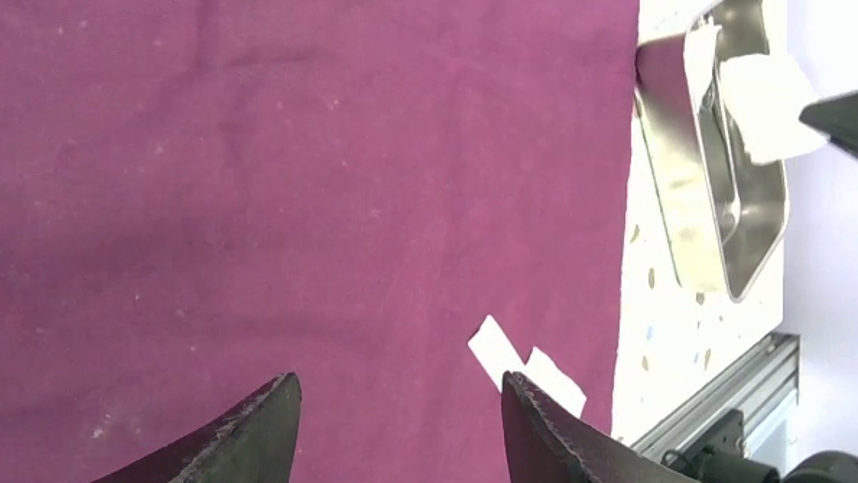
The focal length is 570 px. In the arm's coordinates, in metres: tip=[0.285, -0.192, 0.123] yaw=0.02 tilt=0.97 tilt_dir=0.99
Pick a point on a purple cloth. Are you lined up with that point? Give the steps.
Purple cloth: pixel (260, 156)
Going straight down, the gripper lands at: (240, 324)
Error right in the picture ≈ 0.009 m
Error up in the picture ≈ 0.069 m
Picture right, in the arm's axes = (cos(yaw), sin(yaw)) = (cos(0.02), sin(0.02)) = (1.000, 0.020)
Picture up, in the arm's axes = (-sin(yaw), cos(yaw)) = (-0.020, 1.000)
Move = error right × picture right + error up × picture up = 0.009 × (1.000, 0.020) + 0.069 × (-0.020, 1.000) = (0.008, 0.069) m
Goal = tip + move = (0.285, -0.192) + (0.008, 0.069) = (0.293, -0.123) m
Length of the move = √(0.008² + 0.069²) = 0.069 m
Lined up (within 0.02 m)? 0.069 ≥ 0.02, so no
